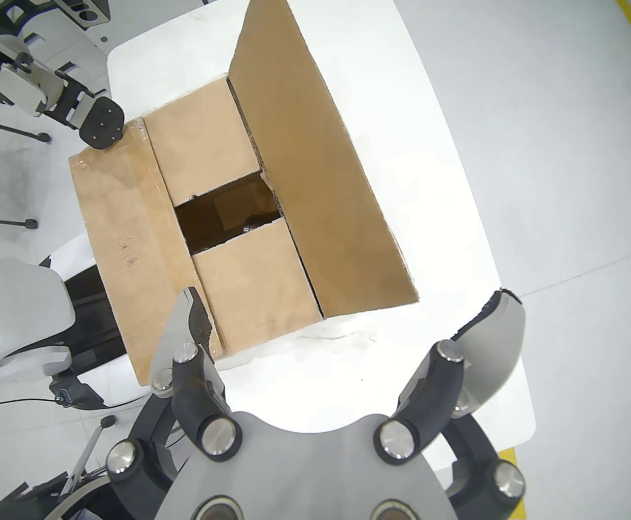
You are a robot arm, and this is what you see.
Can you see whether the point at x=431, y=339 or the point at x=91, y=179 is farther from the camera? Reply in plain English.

That would be the point at x=431, y=339.

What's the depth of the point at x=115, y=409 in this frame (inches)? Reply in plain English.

Its depth is about 41.5 in.

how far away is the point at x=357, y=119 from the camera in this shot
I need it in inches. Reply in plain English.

It's 16.3 in away.

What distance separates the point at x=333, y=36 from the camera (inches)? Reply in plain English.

16.5 in.

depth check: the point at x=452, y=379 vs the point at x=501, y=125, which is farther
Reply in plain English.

That would be the point at x=501, y=125.

